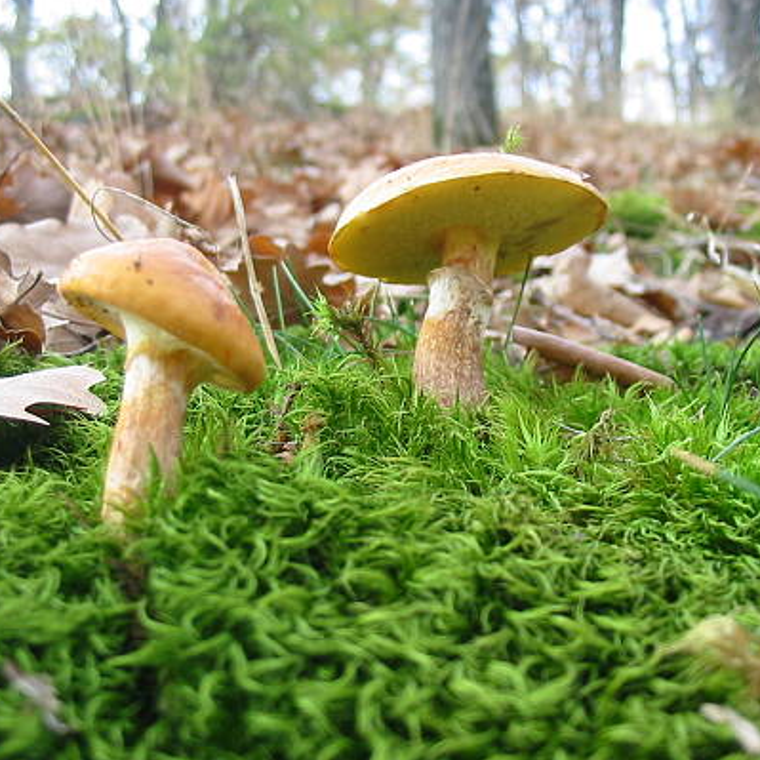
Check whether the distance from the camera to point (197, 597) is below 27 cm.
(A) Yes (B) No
A
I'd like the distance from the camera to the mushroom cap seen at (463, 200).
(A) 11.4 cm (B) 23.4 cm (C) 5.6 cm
B
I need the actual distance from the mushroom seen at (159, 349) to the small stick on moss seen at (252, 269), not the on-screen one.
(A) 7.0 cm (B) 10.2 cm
A
